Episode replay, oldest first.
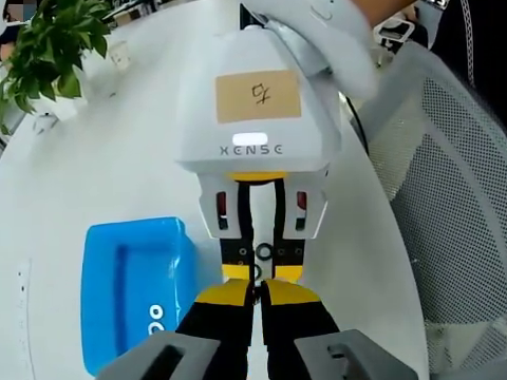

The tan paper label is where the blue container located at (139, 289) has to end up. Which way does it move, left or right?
right
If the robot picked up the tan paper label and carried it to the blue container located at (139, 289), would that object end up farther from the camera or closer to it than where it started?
farther
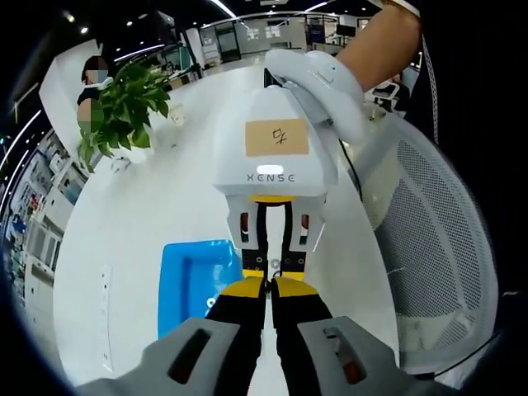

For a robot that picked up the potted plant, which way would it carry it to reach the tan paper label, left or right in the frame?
right
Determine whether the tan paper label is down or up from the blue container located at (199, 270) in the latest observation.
up
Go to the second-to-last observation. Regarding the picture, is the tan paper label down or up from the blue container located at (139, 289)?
up
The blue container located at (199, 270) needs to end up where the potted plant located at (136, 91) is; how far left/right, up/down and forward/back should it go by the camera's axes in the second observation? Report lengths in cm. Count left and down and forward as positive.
+26.1, -42.9, +6.0
